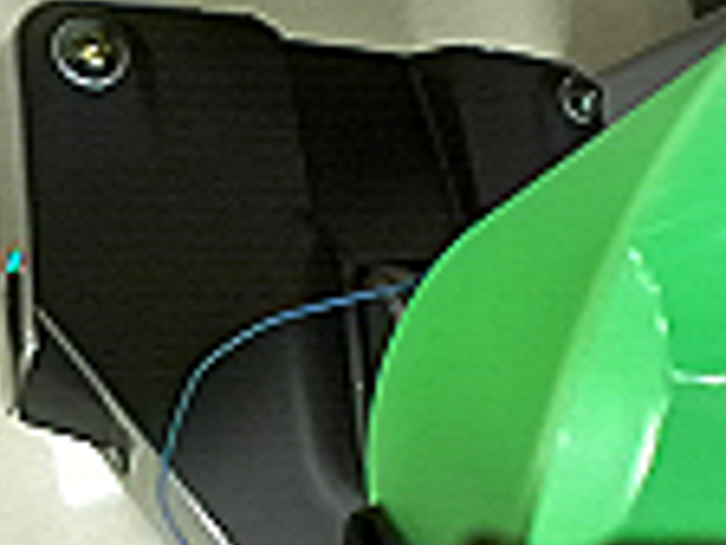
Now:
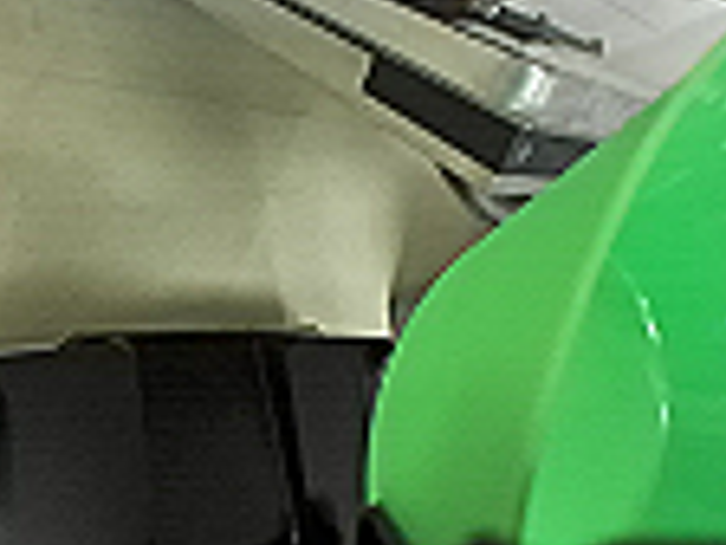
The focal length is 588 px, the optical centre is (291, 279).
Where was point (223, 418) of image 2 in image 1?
[378, 125]
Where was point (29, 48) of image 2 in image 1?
out of view
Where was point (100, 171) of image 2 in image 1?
out of view
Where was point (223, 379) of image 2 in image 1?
[375, 88]
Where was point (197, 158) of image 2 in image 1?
out of view
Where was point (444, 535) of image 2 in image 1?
on the gripper
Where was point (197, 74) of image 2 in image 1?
out of view
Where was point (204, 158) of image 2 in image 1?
out of view
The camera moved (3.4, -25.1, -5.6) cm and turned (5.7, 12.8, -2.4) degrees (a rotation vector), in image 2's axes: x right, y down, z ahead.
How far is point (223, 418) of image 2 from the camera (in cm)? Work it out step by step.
Same point in image 1: (378, 125)
Lens distortion: small
Corrected for the turn = (378, 125) rotated by (-5.7, -12.8, 2.4) degrees = (250, 188)
Disparity in y = 188 - 418 = -230 px
Pixels from centre = 188 - 279 = -91 px
Depth = (focal length * move down - pixels from centre * move ahead) / disparity = (588 * (-25.1) - (-91) * (-5.6)) / (-230) = (-14758.8 - 509.6) / (-230) = -15268.4 / (-230) = 66.4 cm
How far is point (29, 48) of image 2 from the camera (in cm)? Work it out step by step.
Same point in image 1: out of view, so can't triangulate
Estimated depth: about 85.6 cm
